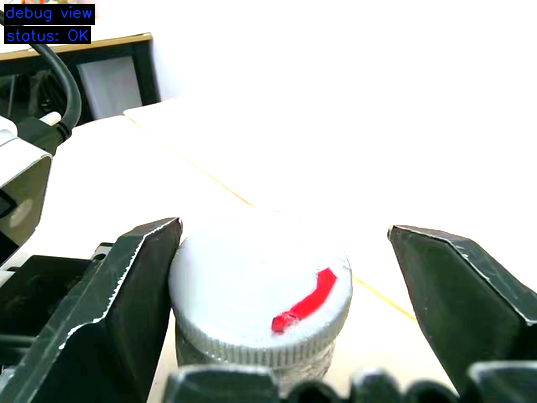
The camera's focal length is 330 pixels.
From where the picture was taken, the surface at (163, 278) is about 8.0 centimetres away.
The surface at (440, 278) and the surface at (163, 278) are 6.5 centimetres apart.
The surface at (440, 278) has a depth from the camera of 7.5 centimetres.
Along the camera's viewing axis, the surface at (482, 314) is 6.4 centimetres out.
